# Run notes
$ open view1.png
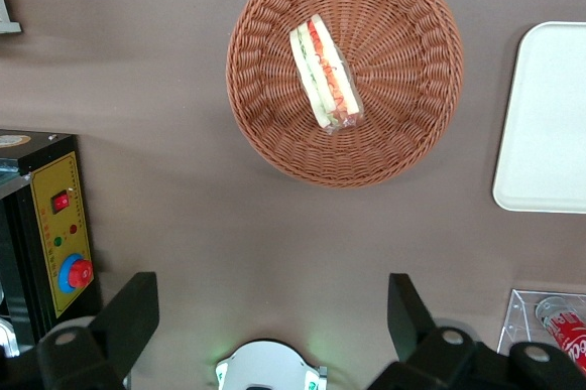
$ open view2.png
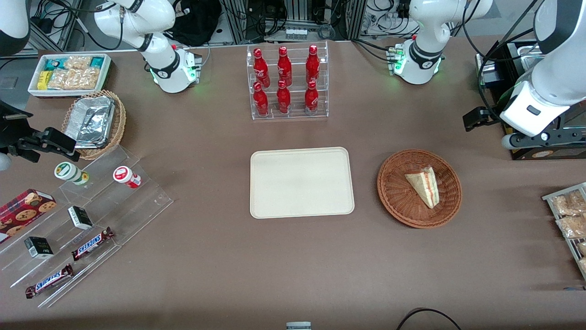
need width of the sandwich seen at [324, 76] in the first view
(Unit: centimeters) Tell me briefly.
Looks like 5.4 cm.
